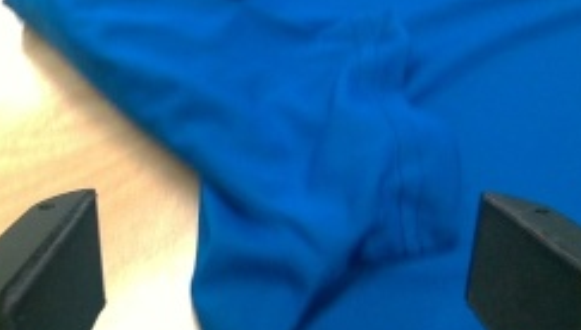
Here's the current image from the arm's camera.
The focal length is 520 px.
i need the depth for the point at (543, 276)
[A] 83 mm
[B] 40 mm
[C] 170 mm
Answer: [A]
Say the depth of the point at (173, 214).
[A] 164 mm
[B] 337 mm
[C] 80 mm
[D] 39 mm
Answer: [A]
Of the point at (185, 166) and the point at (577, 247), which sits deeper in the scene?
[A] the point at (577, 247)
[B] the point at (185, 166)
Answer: [B]
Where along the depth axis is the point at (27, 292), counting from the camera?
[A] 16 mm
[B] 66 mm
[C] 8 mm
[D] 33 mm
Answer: [B]
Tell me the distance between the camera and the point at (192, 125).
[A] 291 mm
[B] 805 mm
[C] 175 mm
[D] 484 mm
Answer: [C]
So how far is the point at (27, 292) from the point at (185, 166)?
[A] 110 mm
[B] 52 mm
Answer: [A]
